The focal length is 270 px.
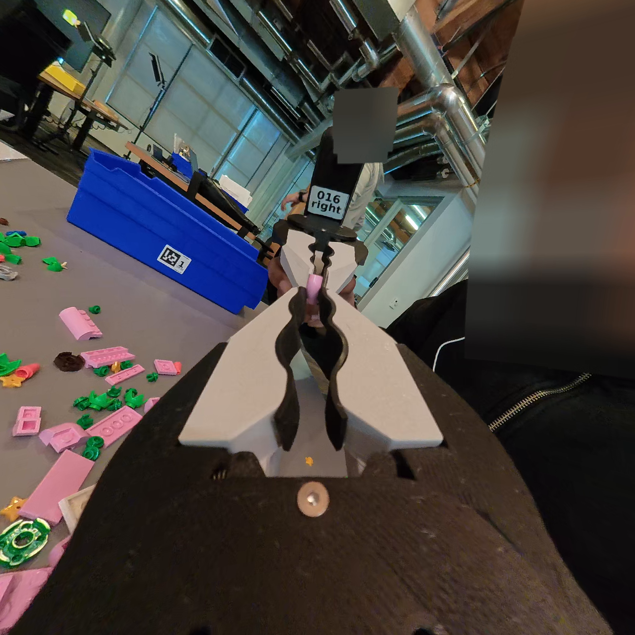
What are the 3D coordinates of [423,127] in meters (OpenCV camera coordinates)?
(0.990, -1.771, 2.488)

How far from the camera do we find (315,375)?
2.042ft

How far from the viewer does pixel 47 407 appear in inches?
6.21

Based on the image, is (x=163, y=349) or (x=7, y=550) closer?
(x=7, y=550)

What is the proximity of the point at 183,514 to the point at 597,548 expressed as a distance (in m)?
0.275

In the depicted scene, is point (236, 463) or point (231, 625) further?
point (236, 463)

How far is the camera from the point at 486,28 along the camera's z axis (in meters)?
2.310

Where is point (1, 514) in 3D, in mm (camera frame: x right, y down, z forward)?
(-132, 82, 111)

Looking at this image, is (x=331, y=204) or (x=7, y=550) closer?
(x=7, y=550)

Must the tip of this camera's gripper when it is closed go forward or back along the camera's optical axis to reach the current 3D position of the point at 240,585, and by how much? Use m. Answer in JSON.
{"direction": "back", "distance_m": 0.112}

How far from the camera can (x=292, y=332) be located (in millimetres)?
103

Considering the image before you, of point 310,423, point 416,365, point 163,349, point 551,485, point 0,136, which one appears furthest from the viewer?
point 0,136

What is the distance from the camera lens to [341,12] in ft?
7.159

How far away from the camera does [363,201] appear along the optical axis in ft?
5.752

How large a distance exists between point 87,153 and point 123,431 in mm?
5432

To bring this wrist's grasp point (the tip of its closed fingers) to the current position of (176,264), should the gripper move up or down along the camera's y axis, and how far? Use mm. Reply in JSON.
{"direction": "up", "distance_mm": 70}

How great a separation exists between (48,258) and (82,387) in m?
0.169

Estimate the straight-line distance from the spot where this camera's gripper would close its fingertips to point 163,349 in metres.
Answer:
0.202

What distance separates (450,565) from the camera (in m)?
0.042

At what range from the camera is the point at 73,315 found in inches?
8.62

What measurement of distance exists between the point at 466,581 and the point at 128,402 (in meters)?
0.216

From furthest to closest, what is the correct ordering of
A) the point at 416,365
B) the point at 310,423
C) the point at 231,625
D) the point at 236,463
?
1. the point at 310,423
2. the point at 416,365
3. the point at 236,463
4. the point at 231,625

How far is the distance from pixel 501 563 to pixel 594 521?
0.786ft

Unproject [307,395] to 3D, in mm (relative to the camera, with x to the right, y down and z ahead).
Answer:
(-15, 118, 405)

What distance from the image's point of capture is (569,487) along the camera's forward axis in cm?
20.2

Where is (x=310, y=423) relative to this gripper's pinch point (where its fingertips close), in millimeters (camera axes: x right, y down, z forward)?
(-10, 149, 187)

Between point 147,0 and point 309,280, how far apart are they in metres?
7.871
